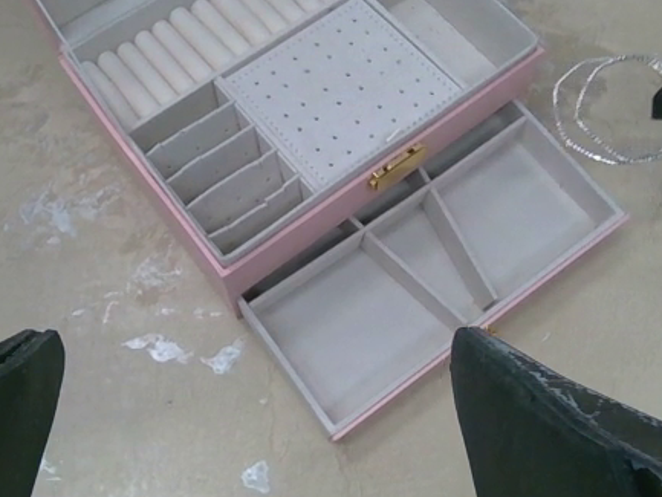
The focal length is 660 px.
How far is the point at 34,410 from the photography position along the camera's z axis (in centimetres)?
12.9

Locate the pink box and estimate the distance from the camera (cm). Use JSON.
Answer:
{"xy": [305, 89], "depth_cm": 37.3}

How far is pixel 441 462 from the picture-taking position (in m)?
0.373

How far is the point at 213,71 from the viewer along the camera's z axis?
0.381 meters

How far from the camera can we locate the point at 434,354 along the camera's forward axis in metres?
0.383

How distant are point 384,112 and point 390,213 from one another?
0.199ft

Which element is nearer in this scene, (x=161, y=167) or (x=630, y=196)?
(x=161, y=167)

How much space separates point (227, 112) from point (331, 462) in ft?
0.670

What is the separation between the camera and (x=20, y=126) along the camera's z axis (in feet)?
1.451

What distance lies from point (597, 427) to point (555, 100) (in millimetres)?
413

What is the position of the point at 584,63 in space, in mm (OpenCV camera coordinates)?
(180, -133, 477)

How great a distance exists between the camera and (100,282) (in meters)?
0.403

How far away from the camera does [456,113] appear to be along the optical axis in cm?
37.0

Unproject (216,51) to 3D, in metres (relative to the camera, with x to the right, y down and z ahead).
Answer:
(-0.069, -0.117, 0.384)

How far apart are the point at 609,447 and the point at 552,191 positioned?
1.204 ft

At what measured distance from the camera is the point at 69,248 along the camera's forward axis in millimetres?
410

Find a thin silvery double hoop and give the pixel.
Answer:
(558, 106)

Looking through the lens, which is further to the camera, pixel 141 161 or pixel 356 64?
pixel 356 64

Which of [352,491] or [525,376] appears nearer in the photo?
[525,376]
